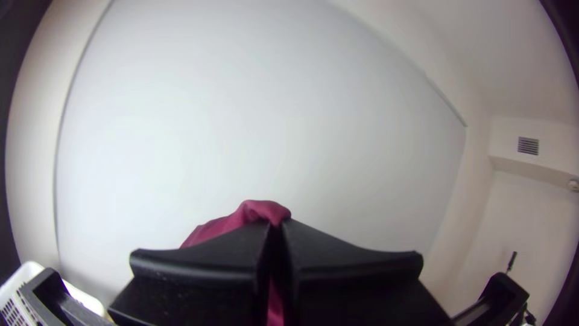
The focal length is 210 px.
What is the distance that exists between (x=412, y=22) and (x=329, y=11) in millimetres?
361

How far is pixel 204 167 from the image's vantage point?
57.0 cm

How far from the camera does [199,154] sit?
56.3 centimetres

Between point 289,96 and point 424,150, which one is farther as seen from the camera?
point 424,150

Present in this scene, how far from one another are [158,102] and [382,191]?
808mm

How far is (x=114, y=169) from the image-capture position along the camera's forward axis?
0.510 meters

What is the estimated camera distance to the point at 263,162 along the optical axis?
0.600 m

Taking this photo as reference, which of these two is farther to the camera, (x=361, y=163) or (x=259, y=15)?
(x=361, y=163)

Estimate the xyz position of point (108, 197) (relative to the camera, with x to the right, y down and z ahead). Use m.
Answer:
(-0.537, 0.097, 0.512)

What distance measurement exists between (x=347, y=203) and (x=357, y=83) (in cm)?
40.9

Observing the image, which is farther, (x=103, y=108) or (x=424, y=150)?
(x=424, y=150)

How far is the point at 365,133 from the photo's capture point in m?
0.654

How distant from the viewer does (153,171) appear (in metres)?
0.540

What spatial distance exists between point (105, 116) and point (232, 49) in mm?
453

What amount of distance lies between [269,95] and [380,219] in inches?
23.87

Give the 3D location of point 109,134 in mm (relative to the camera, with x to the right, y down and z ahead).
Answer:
(-514, -102, 492)

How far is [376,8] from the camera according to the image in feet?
1.850

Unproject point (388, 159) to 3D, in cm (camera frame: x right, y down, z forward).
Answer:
(42.1, -2.7, 68.9)

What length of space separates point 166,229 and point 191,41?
58.1 centimetres

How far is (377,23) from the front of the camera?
0.598 meters

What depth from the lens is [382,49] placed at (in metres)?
0.629
